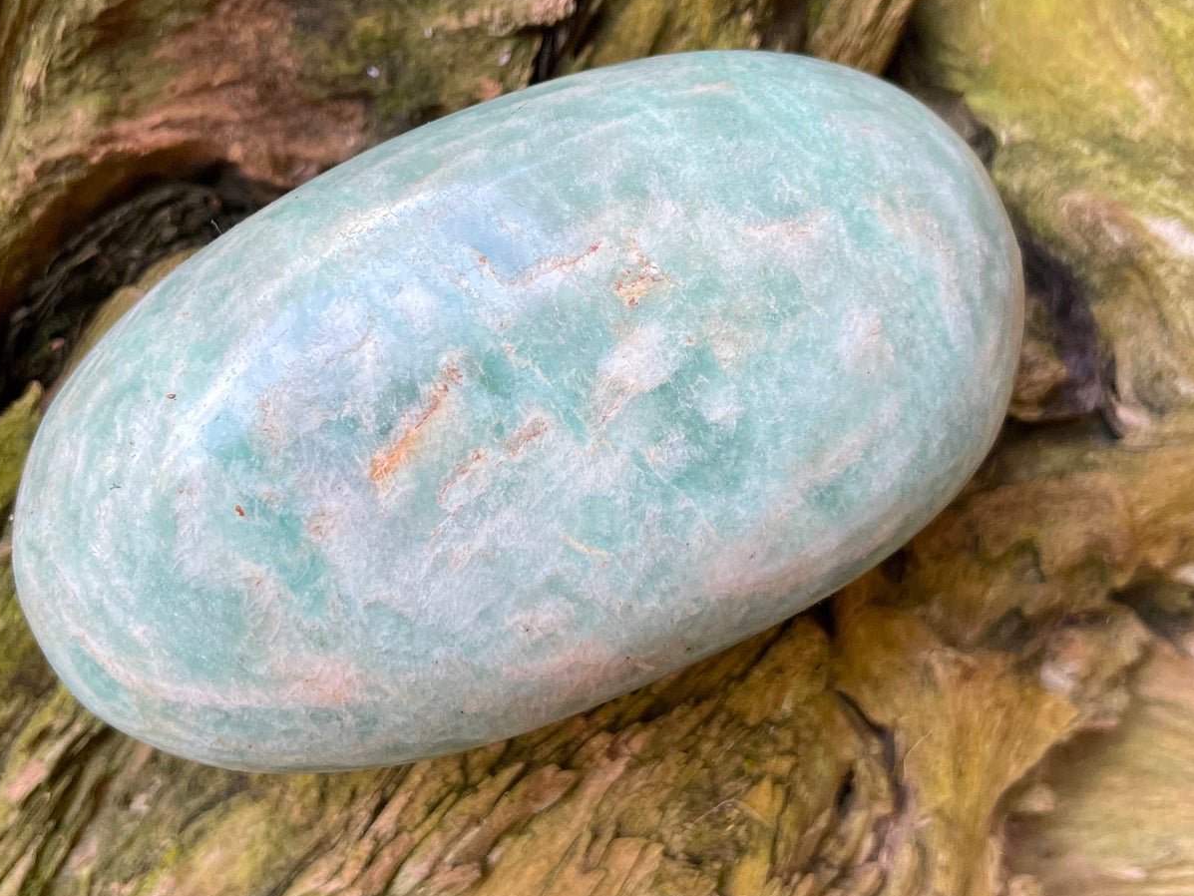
<question>Tell me the distance from the camera to the amazonite palm stone seen at 523,413. [inches] Round it. Don't use digits.</question>
<answer>Four inches.</answer>
